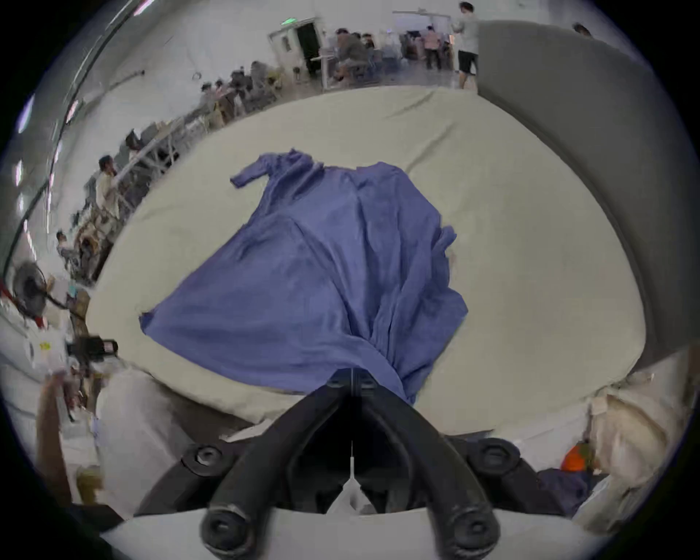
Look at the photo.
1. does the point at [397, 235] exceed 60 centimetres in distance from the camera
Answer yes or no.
no
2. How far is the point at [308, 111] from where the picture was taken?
70.7 centimetres
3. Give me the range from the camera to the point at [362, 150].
43.7 centimetres
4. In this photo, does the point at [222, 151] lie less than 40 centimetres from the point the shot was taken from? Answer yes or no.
no
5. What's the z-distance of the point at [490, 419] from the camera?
17.0 centimetres
